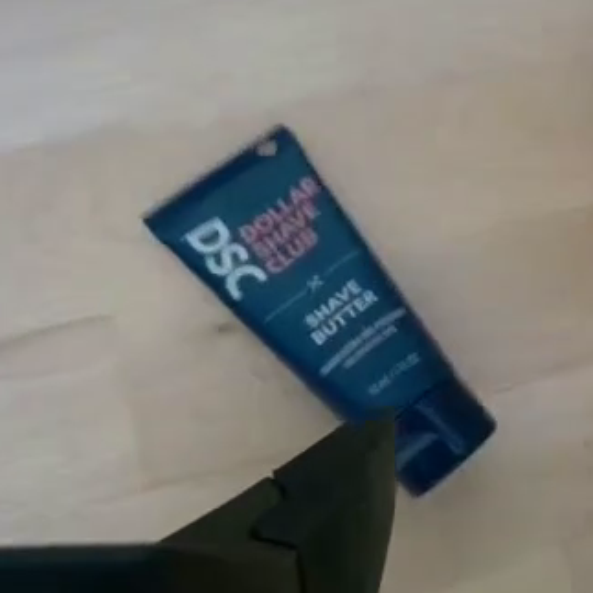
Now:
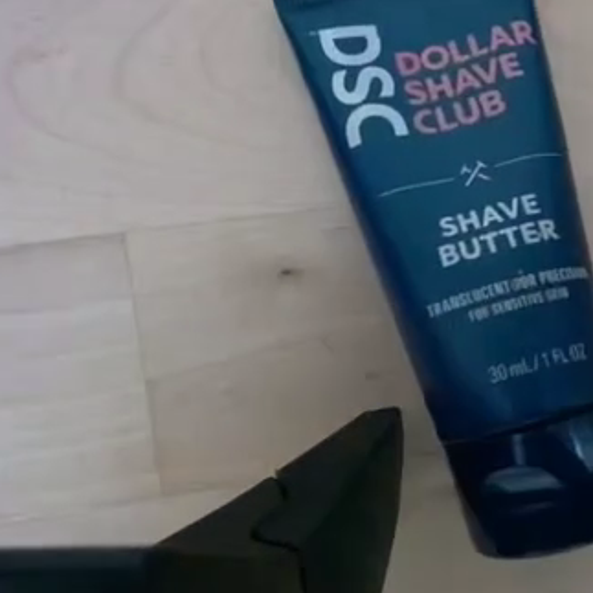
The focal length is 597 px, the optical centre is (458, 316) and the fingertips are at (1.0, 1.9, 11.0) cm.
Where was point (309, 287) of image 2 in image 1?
[238, 338]
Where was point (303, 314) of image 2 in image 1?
[237, 356]
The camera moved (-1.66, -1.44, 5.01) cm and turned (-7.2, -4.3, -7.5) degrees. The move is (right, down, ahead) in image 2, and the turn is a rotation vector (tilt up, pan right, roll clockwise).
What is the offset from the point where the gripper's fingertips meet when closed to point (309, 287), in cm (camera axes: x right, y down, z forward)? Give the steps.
Match in image 1: (238, 338)
Lens distortion: small
With the camera's turn undone = (238, 338) rotated by (7.2, 4.3, 7.5) degrees = (290, 238)
Shift in y = 238 − 287 = -49 px
Pixels from centre = 238 − 316 = -78 px
Depth = (focal length × move down − pixels from centre × move ahead) / shift = (597 × (-1.44) − (-78) × 5.01) / (-49) = (-859.68 − (-390.78)) / (-49) = -468.9 / (-49) = 9.6 cm
Right of the camera = (x − centre x) × depth / focal length = (309 − 458) × 9.6 / 597 = -2.4 cm
Down from the camera = (y − centre y) × depth / focal length = (287 − 316) × 9.6 / 597 = -0.5 cm
From the fingertips = (right, down, depth) − fingertips = (-2.4, -0.5, 9.6) − (1.0, 1.9, 11.0) = (-3.4, -2.4, -1.4) cm
Between the fingers? no
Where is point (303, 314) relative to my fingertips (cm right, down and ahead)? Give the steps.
Match in image 1: (237, 356)
Lens distortion: small
With the camera's turn undone = (237, 356) rotated by (7.2, 4.3, 7.5) degrees = (288, 255)
Shift in y = 255 − 314 = -59 px
Pixels from centre = 255 − 316 = -61 px
Depth = (focal length × move down − pixels from centre × move ahead) / shift = (597 × (-1.44) − (-61) × 5.01) / (-59) = (-859.68 − (-305.61)) / (-59) = -554.07 / (-59) = 9.4 cm
Right of the camera = (x − centre x) × depth / focal length = (303 − 458) × 9.4 / 597 = -2.4 cm
Down from the camera = (y − centre y) × depth / focal length = (314 − 316) × 9.4 / 597 = 0.0 cm
From the fingertips = (right, down, depth) − fingertips = (-2.4, 0.0, 9.4) − (1.0, 1.9, 11.0) = (-3.4, -1.9, -1.6) cm
Between the fingers? no
